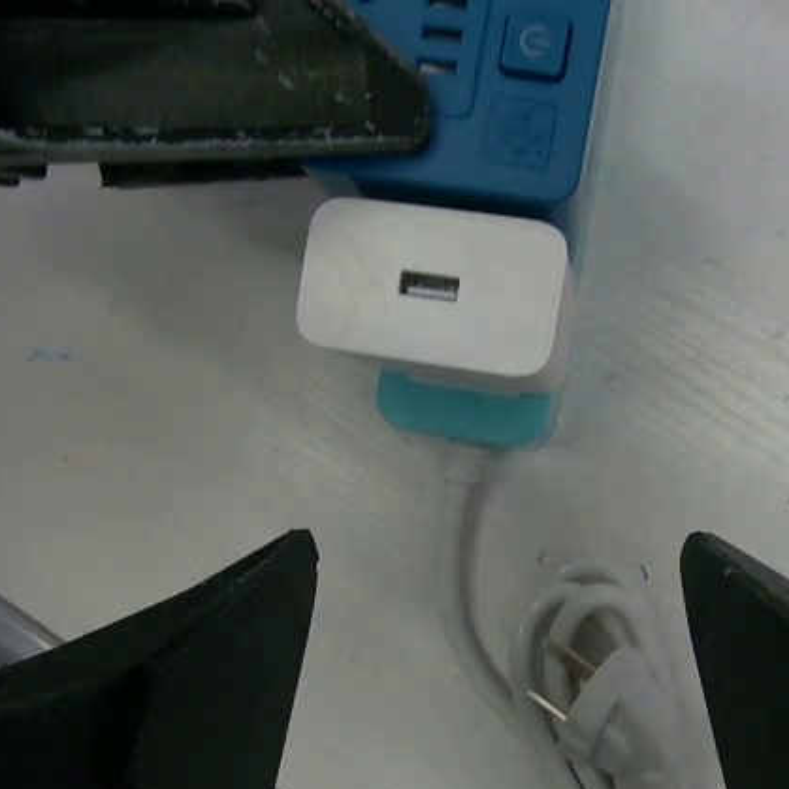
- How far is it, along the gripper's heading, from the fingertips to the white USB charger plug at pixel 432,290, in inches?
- 1.6 inches
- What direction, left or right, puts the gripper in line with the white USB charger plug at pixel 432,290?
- left
